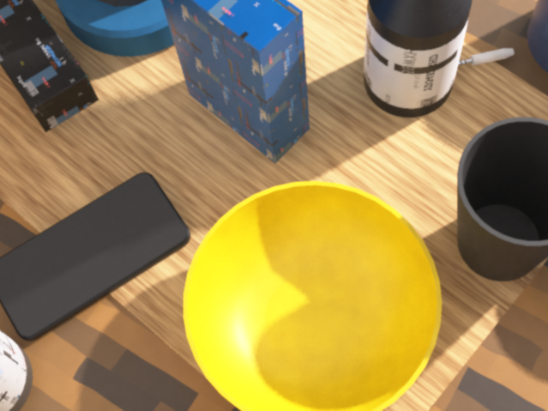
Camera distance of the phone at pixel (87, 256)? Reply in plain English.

The camera is 658 mm from the phone at pixel (87, 256).

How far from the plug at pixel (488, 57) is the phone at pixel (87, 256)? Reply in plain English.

It's about 341 mm.

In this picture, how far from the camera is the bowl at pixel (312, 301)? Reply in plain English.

It's about 638 mm away.

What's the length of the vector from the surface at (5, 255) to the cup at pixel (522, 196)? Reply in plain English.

My estimate is 375 mm.

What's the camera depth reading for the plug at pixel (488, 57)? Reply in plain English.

The plug at pixel (488, 57) sits about 702 mm away.

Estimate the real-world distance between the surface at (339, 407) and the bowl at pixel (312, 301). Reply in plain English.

Around 81 mm.

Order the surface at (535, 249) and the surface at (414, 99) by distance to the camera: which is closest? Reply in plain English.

The nearer one is the surface at (535, 249).

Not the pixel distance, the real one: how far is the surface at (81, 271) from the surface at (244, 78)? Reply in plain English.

Estimated: 187 mm.

